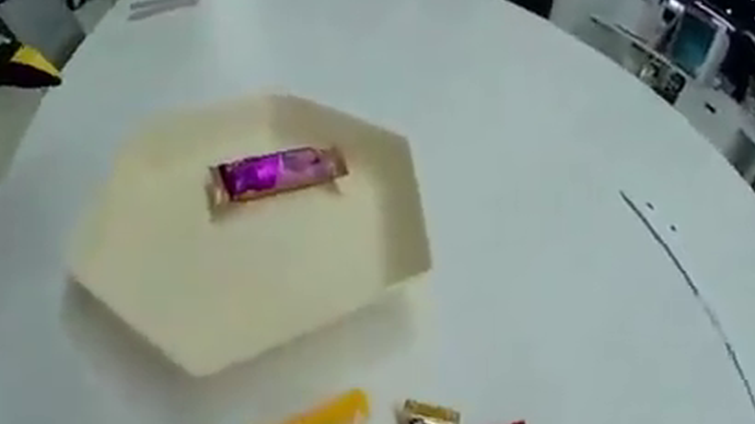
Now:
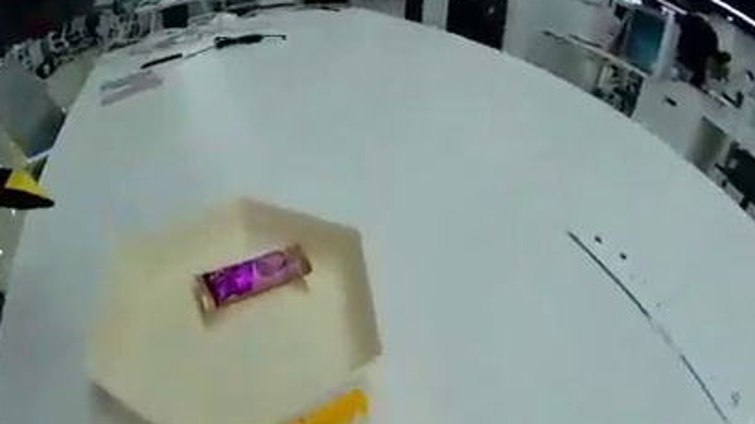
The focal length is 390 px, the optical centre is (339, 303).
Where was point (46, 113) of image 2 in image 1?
[71, 36]
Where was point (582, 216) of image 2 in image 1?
[631, 182]
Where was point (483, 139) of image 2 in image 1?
[533, 90]
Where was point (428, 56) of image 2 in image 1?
[476, 14]
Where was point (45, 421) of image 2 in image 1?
[12, 322]
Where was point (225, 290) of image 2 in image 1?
[243, 182]
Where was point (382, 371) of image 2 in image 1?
[421, 296]
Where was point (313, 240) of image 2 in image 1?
[352, 143]
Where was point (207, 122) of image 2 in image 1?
[240, 36]
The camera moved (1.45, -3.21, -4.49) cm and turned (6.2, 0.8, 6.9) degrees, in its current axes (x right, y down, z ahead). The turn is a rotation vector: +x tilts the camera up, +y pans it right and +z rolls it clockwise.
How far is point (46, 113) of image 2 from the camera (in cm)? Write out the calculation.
In image 1: (71, 36)
Lens distortion: too large to triangulate
Depth ≈ 108.2 cm
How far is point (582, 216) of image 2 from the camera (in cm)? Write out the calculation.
In image 1: (631, 182)
Lens distortion: too large to triangulate
Depth ≈ 37.8 cm
